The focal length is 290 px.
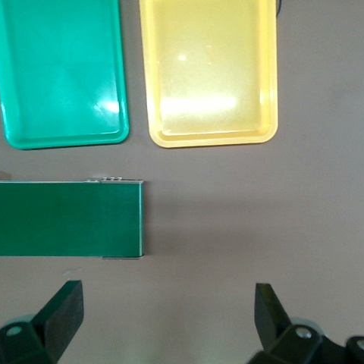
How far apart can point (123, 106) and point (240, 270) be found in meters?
0.442

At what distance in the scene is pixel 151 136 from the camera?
605mm

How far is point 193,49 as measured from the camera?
603 millimetres

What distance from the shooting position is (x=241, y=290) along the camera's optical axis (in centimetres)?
67.1

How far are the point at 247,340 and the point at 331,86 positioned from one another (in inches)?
23.91

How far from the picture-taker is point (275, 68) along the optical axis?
590 millimetres

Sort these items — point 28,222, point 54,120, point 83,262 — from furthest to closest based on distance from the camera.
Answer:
point 83,262, point 54,120, point 28,222

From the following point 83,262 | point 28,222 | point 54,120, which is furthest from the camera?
point 83,262

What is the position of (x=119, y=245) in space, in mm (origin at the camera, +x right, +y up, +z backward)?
(-124, -126, -588)

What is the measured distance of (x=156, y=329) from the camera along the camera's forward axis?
2.250ft

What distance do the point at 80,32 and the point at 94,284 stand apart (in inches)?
21.38

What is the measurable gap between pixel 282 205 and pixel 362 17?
0.426 m

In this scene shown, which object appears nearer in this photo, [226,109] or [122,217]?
[122,217]

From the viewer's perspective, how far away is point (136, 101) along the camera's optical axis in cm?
61.7

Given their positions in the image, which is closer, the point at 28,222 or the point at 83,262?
the point at 28,222

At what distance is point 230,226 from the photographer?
0.651m

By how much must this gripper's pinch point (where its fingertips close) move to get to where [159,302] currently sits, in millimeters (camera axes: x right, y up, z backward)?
(-46, -217, -512)

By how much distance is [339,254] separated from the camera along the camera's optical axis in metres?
0.660

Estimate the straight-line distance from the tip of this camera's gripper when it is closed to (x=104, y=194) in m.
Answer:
0.437

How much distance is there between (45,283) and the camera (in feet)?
2.202

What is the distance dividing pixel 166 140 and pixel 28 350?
53.3 cm

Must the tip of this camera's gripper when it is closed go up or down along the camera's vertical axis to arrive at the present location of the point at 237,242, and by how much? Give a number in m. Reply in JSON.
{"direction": "down", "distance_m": 0.075}

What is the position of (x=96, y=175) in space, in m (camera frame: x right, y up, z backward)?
(-0.183, 0.014, -0.638)

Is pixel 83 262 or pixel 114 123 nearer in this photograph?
pixel 114 123

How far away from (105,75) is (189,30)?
196mm

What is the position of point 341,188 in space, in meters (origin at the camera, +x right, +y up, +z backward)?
(0.354, -0.014, -0.639)

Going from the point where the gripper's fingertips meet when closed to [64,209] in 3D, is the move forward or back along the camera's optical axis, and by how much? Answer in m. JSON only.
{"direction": "forward", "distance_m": 0.414}
